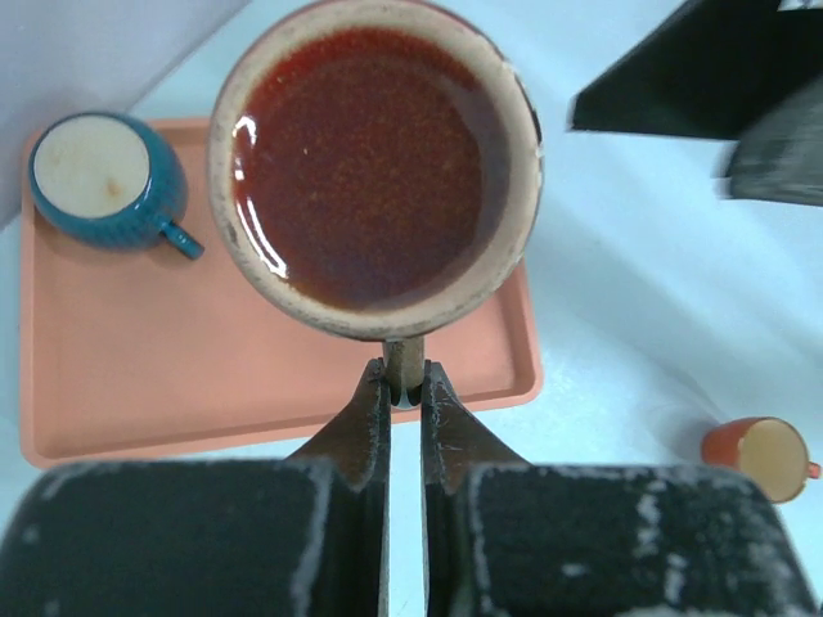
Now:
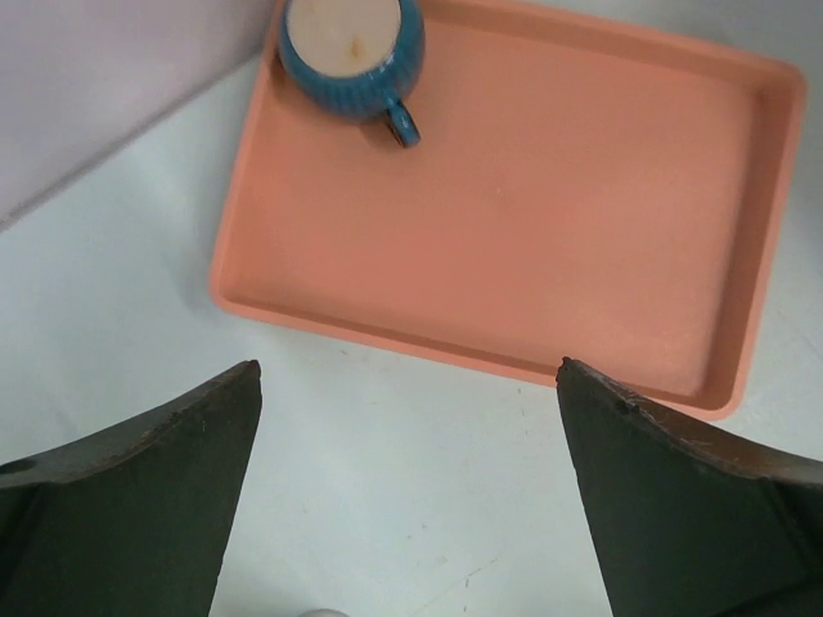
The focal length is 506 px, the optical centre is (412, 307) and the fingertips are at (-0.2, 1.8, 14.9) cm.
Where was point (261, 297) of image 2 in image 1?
[83, 443]
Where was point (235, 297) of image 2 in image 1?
[56, 452]
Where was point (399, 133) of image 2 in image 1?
[181, 249]
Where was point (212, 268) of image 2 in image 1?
[20, 430]
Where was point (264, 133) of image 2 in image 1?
[45, 285]
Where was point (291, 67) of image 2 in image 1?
[52, 218]
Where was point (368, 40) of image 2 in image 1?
[122, 177]
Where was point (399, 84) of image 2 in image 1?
[167, 207]
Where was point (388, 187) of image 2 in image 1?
[189, 299]
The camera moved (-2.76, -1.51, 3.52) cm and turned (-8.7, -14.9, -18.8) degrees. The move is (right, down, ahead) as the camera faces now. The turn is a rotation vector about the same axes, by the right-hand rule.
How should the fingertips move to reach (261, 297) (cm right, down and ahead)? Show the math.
Same point in image 1: (83, 443)
Lens distortion: small, but the parallax is too slight for a reliable depth
Estimated depth ≈ 33.7 cm
Right of the camera = (x - centre x) · depth / focal length = (261 - 412) · 33.7 / 506 = -10.1 cm
Down from the camera = (y - centre y) · depth / focal length = (297 - 307) · 33.7 / 506 = -0.7 cm
Offset = (right, down, depth) - fingertips = (-10.1, -0.7, 33.7) - (-0.2, 1.8, 14.9) = (-9.9, -2.5, 18.8) cm
Between the fingers? no
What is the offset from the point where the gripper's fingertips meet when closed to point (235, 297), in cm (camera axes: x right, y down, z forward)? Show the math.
Same point in image 1: (56, 452)
Lens distortion: small, but the parallax is too slight for a reliable depth
Estimated depth ≈ 32.7 cm
Right of the camera = (x - centre x) · depth / focal length = (235 - 412) · 32.7 / 506 = -11.4 cm
Down from the camera = (y - centre y) · depth / focal length = (297 - 307) · 32.7 / 506 = -0.6 cm
Offset = (right, down, depth) - fingertips = (-11.4, -0.6, 32.7) - (-0.2, 1.8, 14.9) = (-11.2, -2.4, 17.8) cm
Between the fingers? no
